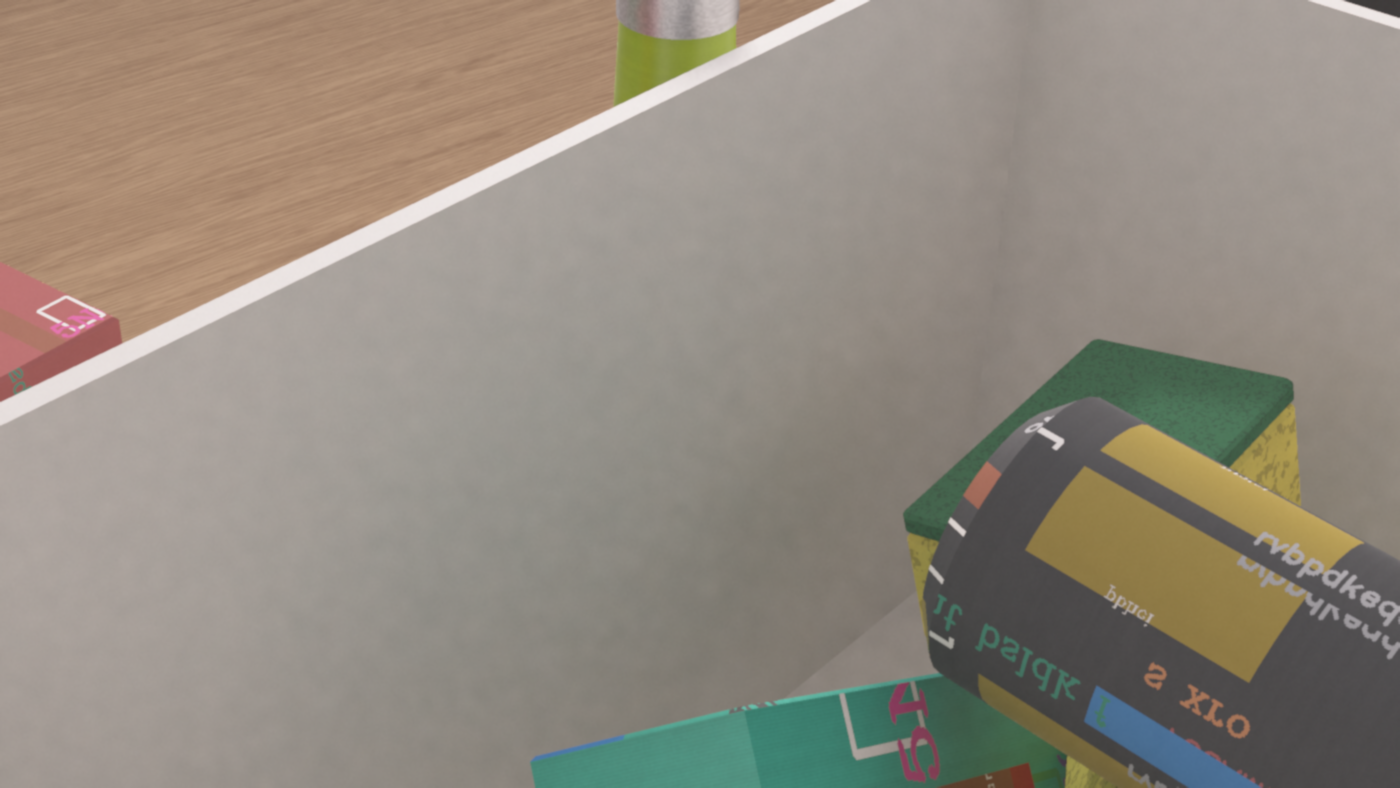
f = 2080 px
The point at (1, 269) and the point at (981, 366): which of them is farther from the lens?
point at (981, 366)
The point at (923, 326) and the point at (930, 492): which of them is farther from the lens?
point at (923, 326)
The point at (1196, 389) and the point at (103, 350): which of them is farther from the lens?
point at (1196, 389)
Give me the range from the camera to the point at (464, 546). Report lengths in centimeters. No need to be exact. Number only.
46
